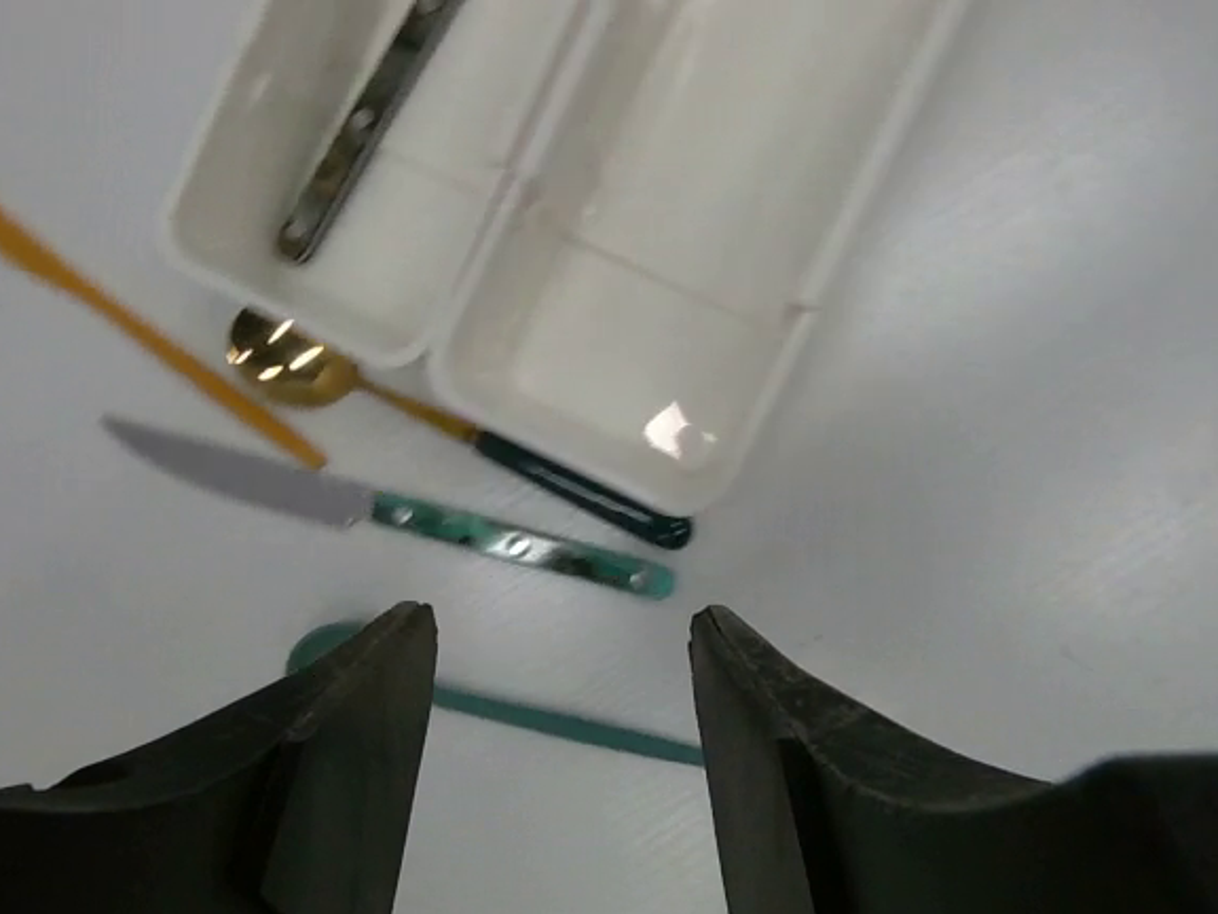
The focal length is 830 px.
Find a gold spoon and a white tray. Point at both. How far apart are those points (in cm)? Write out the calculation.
Gold spoon: at (286, 364), depth ≈ 30.7 cm
White tray: at (635, 307), depth ≈ 29.3 cm
Difference across the image ≈ 13.0 cm
Depth difference = 30.7 − 29.3 = 1.4 cm
Distance = √(difference across the image² + depth difference²) = √(13.0² + 1.4²) = 13.1 cm
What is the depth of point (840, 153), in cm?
28.0
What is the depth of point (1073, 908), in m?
0.039
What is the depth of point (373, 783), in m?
0.113
